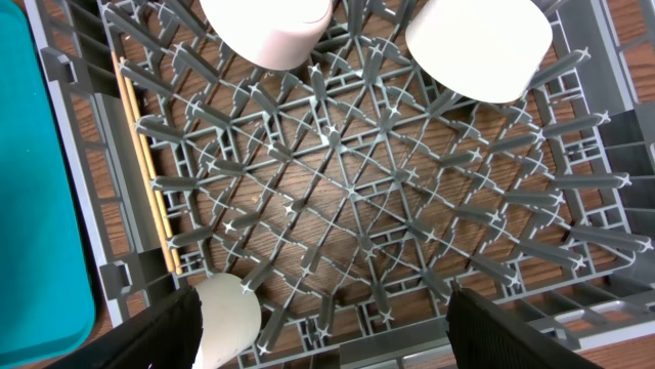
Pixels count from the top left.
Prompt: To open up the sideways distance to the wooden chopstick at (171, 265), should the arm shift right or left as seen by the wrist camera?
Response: right

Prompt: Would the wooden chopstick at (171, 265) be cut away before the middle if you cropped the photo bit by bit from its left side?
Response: yes

